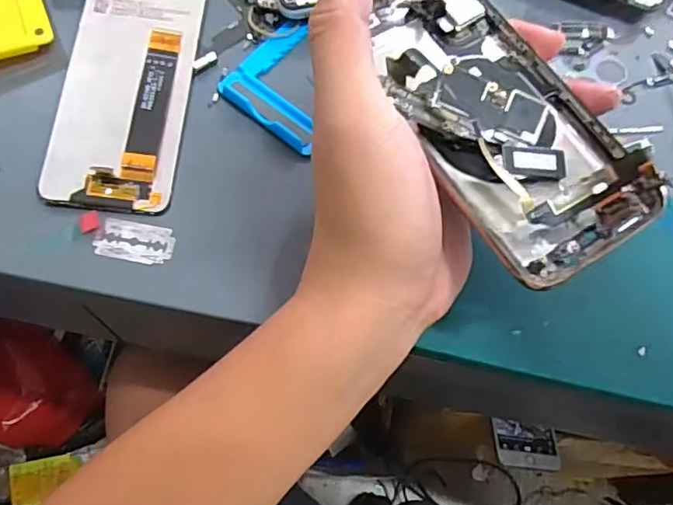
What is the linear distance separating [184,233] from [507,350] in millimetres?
171

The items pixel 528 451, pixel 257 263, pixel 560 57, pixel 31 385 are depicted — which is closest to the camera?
pixel 257 263

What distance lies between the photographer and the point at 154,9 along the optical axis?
1.125 feet

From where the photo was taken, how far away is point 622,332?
274 mm

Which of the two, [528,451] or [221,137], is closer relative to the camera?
[221,137]

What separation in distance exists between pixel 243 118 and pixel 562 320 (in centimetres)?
20.0

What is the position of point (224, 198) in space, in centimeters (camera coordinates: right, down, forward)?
(-6.2, -2.9, 30.9)

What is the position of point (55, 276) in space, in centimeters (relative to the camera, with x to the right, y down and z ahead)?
(-14.2, 1.2, 27.1)

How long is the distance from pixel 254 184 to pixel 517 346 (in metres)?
0.160

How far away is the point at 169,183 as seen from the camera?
11.92 inches

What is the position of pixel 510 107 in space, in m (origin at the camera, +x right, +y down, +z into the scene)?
(0.067, -0.056, 0.235)

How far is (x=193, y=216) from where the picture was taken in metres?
0.300

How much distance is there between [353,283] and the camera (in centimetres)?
21.1

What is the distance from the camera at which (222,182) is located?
1.025ft

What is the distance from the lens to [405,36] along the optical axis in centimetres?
25.2

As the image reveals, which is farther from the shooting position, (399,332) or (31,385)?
(31,385)

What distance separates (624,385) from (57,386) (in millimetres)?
856

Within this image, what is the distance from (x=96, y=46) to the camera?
324 millimetres

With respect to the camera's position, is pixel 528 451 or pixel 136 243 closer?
pixel 136 243

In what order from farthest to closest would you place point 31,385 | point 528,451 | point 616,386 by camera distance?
1. point 31,385
2. point 528,451
3. point 616,386

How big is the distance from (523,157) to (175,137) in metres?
0.184

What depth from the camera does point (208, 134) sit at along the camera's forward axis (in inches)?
12.61

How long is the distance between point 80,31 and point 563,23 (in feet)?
0.943
